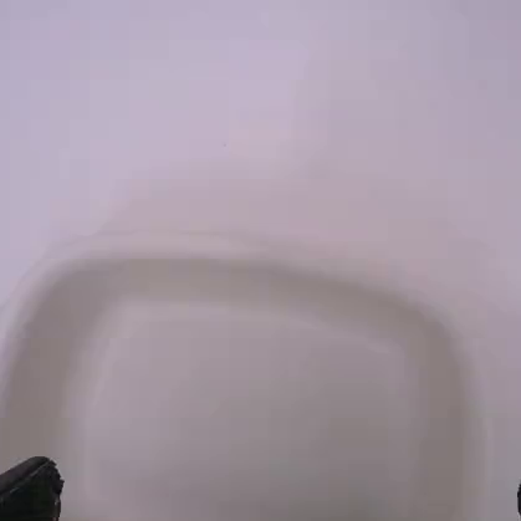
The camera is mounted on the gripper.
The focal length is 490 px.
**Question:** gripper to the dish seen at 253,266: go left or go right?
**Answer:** left

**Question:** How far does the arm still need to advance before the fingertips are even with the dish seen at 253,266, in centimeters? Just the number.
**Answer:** 12

